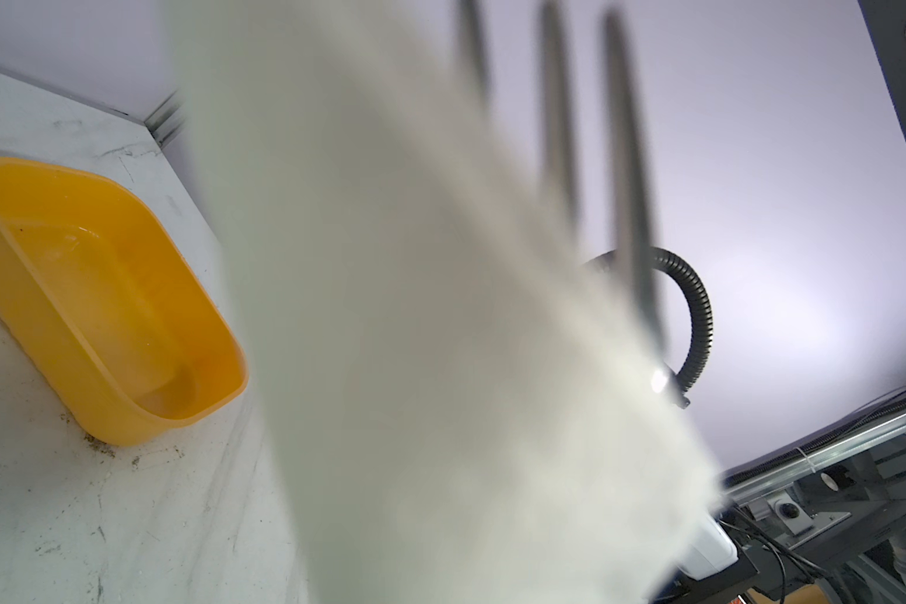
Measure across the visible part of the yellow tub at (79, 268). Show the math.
Real span ~ 17.1 cm
Edges: (20, 343), (168, 236)
Apparent span = sqrt((168 - 20)**2 + (343 - 236)**2) = 183 px
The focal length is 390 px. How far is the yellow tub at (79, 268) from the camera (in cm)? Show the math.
Depth = focal length * real span / apparent span = 390 * 17.1 / 183 = 36.4 cm
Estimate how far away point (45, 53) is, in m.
0.474
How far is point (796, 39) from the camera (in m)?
0.553
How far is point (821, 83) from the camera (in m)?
0.562
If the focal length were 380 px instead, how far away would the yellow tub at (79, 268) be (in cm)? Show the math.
Depth = focal length * real span / apparent span = 380 * 17.1 / 183 = 35.5 cm
